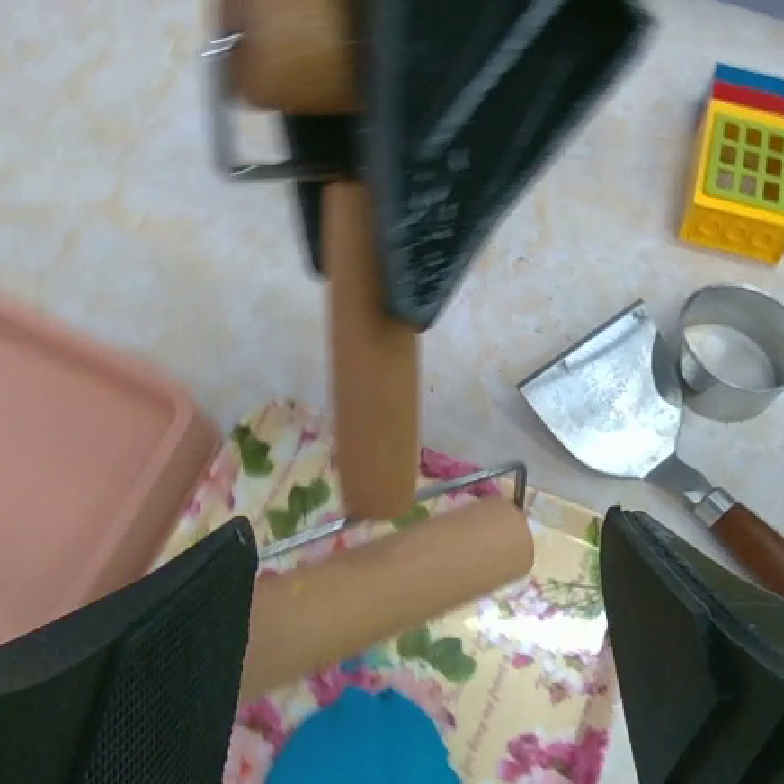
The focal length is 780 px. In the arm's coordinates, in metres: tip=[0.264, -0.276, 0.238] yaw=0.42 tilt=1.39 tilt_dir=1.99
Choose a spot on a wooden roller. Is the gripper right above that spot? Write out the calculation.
Wooden roller: pixel (349, 601)
Where the gripper would land: (433, 726)
Error right in the image ≈ -0.024 m
Error up in the image ≈ 0.006 m
Image right, in the arm's axes = (cos(yaw), sin(yaw)) = (cos(0.42), sin(0.42)) = (0.913, 0.408)
Image up, in the arm's axes = (-sin(yaw), cos(yaw)) = (-0.408, 0.913)
Move = error right * image right + error up * image up = -0.024 * (0.913, 0.408) + 0.006 * (-0.408, 0.913) = (-0.024, -0.004) m
New position = tip + move = (0.264, -0.276) + (-0.024, -0.004) = (0.240, -0.280) m
Length of the move = sqrt((-0.024)^2 + (-0.004)^2) = 0.024 m
Lined up (within 0.02 m)? 0.024 >= 0.02, so no
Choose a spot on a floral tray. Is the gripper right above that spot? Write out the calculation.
Floral tray: pixel (502, 666)
Where the gripper would land: (433, 726)
Error right in the image ≈ 0.031 m
Error up in the image ≈ 0.027 m
Image right, in the arm's axes = (cos(yaw), sin(yaw)) = (cos(0.42), sin(0.42)) = (0.913, 0.408)
Image up, in the arm's axes = (-sin(yaw), cos(yaw)) = (-0.408, 0.913)
Move = error right * image right + error up * image up = 0.031 * (0.913, 0.408) + 0.027 * (-0.408, 0.913) = (0.017, 0.037) m
New position = tip + move = (0.264, -0.276) + (0.017, 0.037) = (0.281, -0.239) m
Length of the move = sqrt(0.017^2 + 0.037^2) = 0.041 m
Lined up (within 0.02 m)? 0.041 >= 0.02, so no
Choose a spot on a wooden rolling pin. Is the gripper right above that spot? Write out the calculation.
Wooden rolling pin: pixel (290, 58)
Where the gripper would land: (433, 726)
Error right in the image ≈ -0.028 m
Error up in the image ≈ 0.076 m
Image right, in the arm's axes = (cos(yaw), sin(yaw)) = (cos(0.42), sin(0.42)) = (0.913, 0.408)
Image up, in the arm's axes = (-sin(yaw), cos(yaw)) = (-0.408, 0.913)
Move = error right * image right + error up * image up = -0.028 * (0.913, 0.408) + 0.076 * (-0.408, 0.913) = (-0.057, 0.058) m
New position = tip + move = (0.264, -0.276) + (-0.057, 0.058) = (0.207, -0.218) m
Length of the move = sqrt((-0.057)^2 + 0.058^2) = 0.081 m
Lined up (within 0.02 m)? 0.081 >= 0.02, so no
